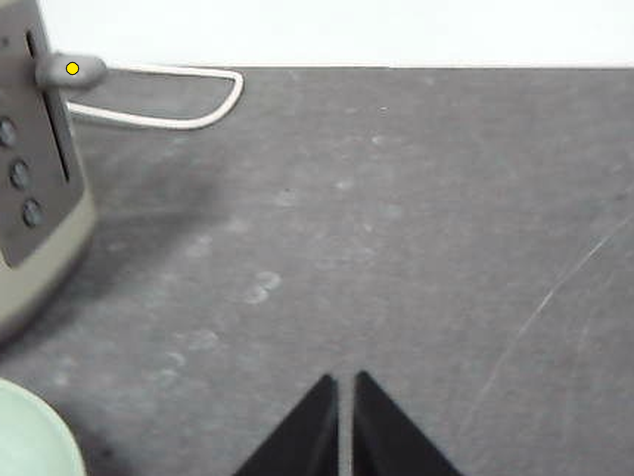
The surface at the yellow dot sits 0.261 meters from the gripper's fingertips.
